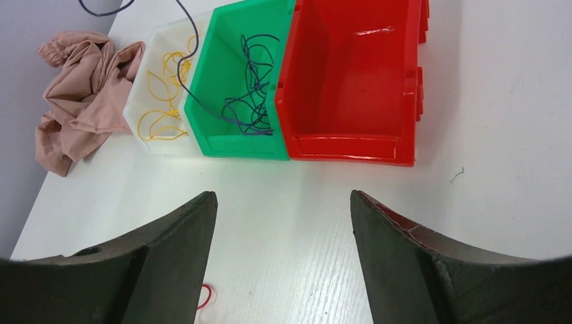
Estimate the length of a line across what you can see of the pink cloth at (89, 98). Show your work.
True size ≈ 23.0 cm
Endpoints: (88, 154), (91, 31)
Apparent size = √((91 − 88)² + (154 − 31)²) = 123 px
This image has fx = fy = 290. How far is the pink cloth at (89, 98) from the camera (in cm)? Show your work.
Depth = focal length × true size ÷ apparent size = 290 × 23.0 ÷ 123 = 54.2 cm
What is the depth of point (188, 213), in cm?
10.8
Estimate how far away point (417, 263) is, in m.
0.073
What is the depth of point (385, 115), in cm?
29.8
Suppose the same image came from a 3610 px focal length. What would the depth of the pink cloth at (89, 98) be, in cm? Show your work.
Depth = focal length × true size ÷ apparent size = 3610 × 23.0 ÷ 123 = 675.0 cm
